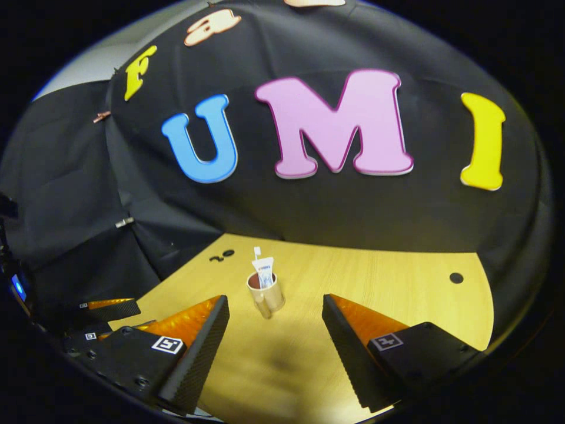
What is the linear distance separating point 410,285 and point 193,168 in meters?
0.804

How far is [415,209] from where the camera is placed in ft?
1.411

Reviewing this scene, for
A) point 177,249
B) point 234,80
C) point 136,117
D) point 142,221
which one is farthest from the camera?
point 177,249

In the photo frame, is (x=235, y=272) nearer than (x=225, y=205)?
Yes

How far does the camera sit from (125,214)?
2.373 feet

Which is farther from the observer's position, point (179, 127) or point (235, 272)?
point (235, 272)

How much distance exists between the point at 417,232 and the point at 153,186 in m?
1.060

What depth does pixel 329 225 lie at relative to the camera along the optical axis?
593 mm

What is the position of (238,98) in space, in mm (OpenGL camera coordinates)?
(-110, 338, -400)

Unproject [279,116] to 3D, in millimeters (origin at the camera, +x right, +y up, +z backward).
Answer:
(-5, 263, -406)

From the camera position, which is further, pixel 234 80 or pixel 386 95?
pixel 234 80

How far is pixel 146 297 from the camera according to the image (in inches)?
20.12

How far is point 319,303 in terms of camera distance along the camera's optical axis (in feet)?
1.455

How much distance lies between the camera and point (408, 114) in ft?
0.978

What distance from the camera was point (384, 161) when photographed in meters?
0.392

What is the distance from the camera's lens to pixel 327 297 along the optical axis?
0.130 meters

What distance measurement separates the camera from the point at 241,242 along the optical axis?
822mm

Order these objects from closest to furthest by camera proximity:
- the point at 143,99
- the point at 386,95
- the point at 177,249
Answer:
1. the point at 386,95
2. the point at 143,99
3. the point at 177,249

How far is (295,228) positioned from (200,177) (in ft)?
1.271

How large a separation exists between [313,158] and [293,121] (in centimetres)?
11.7

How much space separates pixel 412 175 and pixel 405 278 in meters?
0.328

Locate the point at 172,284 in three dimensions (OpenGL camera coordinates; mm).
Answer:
(-421, -316, -588)

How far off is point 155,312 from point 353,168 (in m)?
0.780
